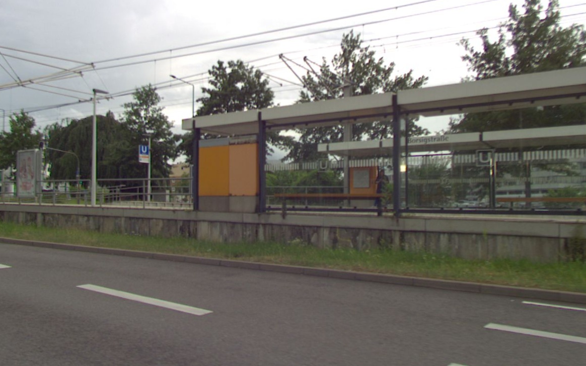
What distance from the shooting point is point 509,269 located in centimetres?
907

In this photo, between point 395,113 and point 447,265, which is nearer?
point 447,265

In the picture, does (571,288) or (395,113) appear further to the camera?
(395,113)

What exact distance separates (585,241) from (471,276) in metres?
2.46

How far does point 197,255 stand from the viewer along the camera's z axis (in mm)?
11196

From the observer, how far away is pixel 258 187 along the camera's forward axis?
43.0 feet

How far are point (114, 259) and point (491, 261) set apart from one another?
7.97 meters

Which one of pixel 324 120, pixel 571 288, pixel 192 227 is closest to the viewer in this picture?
pixel 571 288

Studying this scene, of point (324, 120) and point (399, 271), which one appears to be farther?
point (324, 120)

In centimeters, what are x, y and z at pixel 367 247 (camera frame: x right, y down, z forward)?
(163, 138, 1135)

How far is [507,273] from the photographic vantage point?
861 centimetres

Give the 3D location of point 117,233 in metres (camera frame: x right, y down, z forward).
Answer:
(-5.63, 1.55, 15.65)

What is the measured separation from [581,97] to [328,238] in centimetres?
590

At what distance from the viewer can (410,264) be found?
31.5 ft

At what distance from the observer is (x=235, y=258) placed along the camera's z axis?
10.6 meters

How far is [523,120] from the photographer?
32223 mm

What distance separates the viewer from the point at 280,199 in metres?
12.8

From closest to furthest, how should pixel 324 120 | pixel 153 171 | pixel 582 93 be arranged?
1. pixel 582 93
2. pixel 324 120
3. pixel 153 171

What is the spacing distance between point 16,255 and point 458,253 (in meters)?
10.2

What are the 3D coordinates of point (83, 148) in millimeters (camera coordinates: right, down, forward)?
(-23215, -3769, 53861)

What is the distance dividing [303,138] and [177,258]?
91.9ft

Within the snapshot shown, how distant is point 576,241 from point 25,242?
1362cm

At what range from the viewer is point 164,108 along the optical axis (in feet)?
159
